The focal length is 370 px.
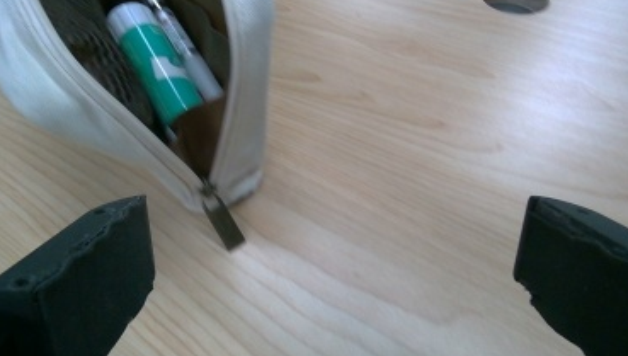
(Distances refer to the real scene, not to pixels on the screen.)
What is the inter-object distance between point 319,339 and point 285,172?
0.285ft

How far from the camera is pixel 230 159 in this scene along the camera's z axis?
15.6cm

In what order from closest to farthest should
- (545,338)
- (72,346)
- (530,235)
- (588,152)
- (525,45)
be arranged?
(72,346), (530,235), (545,338), (588,152), (525,45)

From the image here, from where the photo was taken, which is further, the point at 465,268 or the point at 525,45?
the point at 525,45

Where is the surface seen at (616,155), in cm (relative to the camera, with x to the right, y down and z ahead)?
(16.0, -1.2, 19.9)

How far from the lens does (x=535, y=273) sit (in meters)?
0.081

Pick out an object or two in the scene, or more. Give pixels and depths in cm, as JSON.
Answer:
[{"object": "pencil case", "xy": [36, 74], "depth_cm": 10.6}, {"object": "green-and-white tube", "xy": [154, 63], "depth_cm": 18.2}]

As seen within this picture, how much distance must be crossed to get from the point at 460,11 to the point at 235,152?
230 mm

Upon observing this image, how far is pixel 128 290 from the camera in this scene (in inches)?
2.95

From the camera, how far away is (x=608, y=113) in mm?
218

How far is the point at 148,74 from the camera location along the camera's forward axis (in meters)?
0.180

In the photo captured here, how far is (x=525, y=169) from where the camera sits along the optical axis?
0.195 m

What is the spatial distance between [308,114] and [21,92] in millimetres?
145

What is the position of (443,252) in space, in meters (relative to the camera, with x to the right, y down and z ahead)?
(0.059, 0.034, 0.169)

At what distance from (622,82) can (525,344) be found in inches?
7.31

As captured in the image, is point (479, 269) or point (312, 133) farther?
point (312, 133)

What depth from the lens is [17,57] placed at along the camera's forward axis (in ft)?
0.349

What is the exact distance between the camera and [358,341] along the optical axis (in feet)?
0.483
